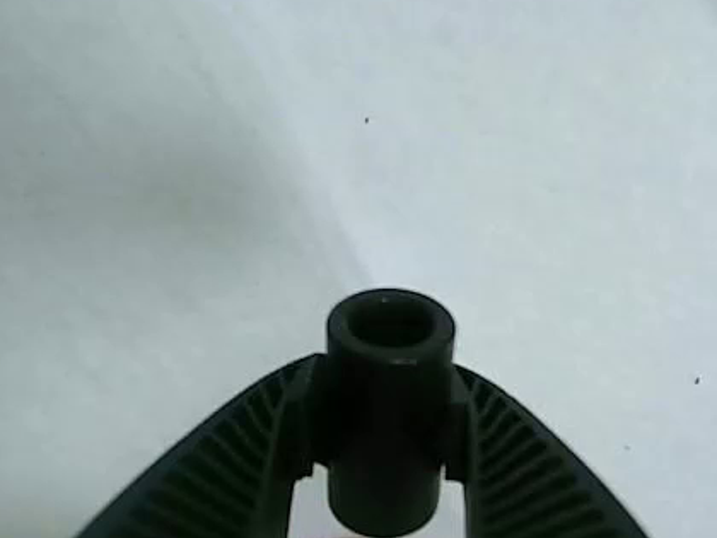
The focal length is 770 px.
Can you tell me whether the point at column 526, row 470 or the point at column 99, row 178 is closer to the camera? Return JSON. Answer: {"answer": "point at column 526, row 470"}
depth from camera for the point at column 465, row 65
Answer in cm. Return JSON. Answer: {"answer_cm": 18}
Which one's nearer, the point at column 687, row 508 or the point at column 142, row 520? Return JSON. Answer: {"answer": "point at column 142, row 520"}
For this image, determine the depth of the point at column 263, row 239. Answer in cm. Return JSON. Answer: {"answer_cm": 20}
